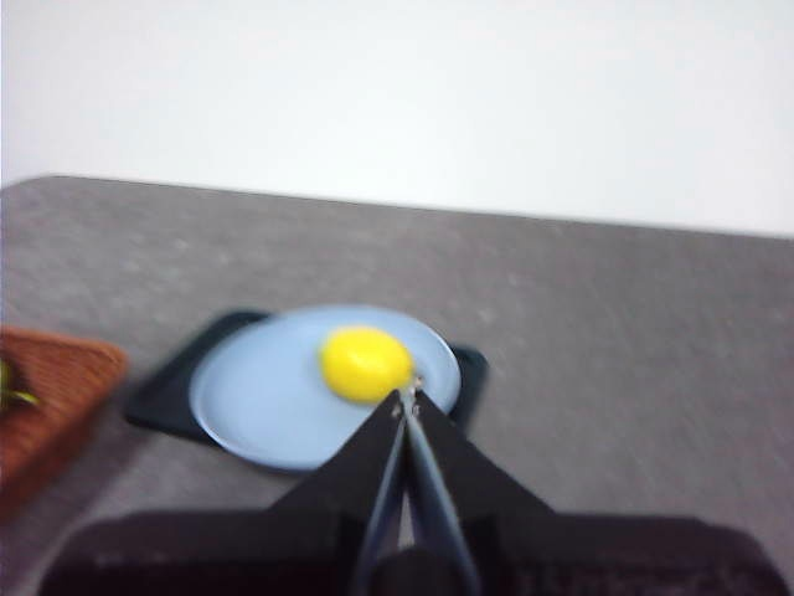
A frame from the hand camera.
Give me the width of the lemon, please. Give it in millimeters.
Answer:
72 millimetres
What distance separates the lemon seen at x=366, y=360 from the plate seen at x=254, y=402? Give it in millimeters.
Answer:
102 millimetres
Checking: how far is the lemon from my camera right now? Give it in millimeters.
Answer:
409 millimetres
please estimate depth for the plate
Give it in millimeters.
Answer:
440 millimetres
